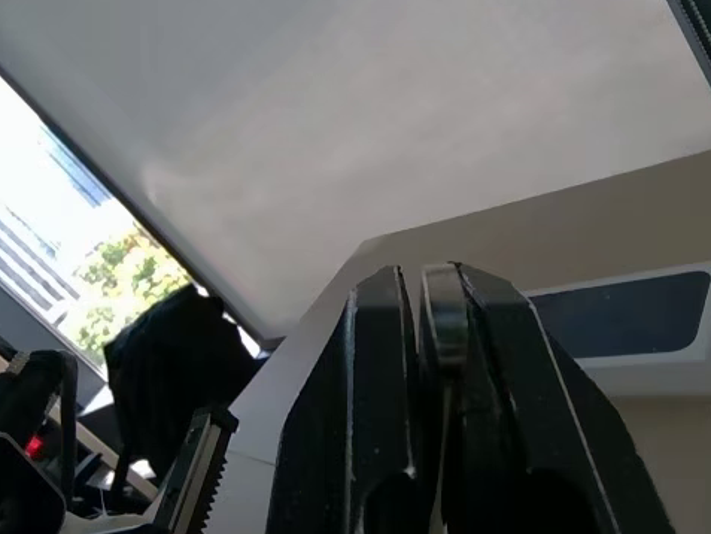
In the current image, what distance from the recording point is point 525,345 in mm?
70

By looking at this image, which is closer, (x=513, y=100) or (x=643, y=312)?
(x=643, y=312)

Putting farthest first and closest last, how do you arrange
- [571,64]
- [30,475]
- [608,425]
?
[571,64], [30,475], [608,425]

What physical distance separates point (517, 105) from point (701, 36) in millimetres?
252

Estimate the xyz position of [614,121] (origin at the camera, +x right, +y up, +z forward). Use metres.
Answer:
(0.344, 0.193, 0.757)

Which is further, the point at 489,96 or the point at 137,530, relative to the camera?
the point at 489,96

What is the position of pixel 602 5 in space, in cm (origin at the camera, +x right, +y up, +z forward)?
(29.7, 31.4, 67.7)

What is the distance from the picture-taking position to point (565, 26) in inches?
28.27

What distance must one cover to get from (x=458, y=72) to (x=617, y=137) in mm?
243

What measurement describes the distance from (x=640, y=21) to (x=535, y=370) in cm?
74.5

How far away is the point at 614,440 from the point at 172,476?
0.546ft

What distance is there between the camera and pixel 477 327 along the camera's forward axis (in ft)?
0.244

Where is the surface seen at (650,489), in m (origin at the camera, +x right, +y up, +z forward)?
(0.029, -0.022, 0.058)

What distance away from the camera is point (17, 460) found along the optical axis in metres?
0.153

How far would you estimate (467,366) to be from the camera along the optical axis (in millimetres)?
69

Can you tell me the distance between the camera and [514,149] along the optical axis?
87.4 cm

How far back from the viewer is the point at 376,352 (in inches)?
2.75

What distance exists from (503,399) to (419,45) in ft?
2.816

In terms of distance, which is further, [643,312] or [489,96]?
[489,96]

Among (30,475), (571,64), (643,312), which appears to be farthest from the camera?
(571,64)

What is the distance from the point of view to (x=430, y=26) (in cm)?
81.8

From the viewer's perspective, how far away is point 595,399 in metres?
0.065

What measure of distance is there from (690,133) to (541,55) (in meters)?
0.212
